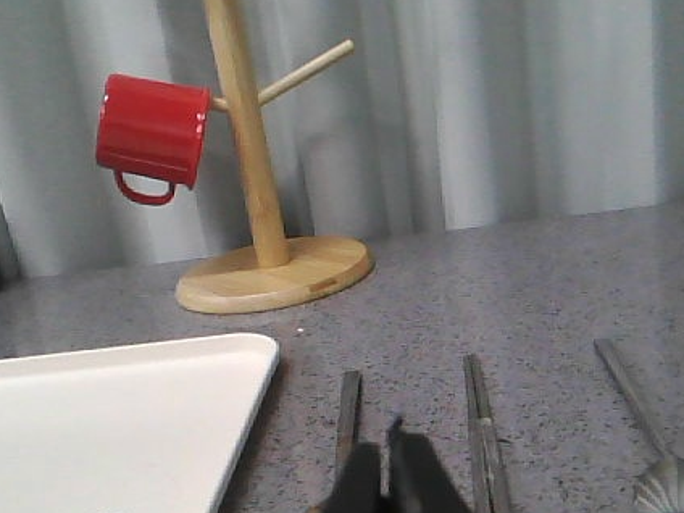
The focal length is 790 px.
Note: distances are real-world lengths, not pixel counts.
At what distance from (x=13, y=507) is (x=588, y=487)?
24.2 centimetres

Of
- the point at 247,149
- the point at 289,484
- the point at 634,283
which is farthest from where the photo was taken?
the point at 247,149

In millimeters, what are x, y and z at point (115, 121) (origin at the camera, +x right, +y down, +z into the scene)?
(-147, -88, 530)

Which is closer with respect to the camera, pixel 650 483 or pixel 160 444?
pixel 650 483

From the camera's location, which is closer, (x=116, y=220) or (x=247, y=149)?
(x=247, y=149)

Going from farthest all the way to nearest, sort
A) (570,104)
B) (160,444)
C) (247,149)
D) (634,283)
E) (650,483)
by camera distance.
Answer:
1. (570,104)
2. (247,149)
3. (634,283)
4. (160,444)
5. (650,483)

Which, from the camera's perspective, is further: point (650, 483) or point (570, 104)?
point (570, 104)

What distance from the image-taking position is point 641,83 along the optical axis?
0.64 metres

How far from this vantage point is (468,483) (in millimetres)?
312

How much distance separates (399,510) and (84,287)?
2.043 ft

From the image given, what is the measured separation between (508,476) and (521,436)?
0.03 metres

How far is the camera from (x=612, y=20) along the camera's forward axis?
625mm

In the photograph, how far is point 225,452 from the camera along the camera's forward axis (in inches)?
13.40

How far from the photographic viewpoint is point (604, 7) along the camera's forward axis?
24.51 inches

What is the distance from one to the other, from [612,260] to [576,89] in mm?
175

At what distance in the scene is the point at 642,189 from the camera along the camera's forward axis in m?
0.66

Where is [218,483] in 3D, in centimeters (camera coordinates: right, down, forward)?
(-4.9, 9.0, 31.5)

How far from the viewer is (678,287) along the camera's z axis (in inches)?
18.66

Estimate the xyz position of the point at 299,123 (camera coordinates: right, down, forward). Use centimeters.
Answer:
(-3.6, -11.2, 67.6)

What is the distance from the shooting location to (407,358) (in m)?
0.43

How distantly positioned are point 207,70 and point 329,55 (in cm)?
13.3

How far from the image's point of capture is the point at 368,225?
695mm

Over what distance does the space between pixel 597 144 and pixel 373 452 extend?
601 mm
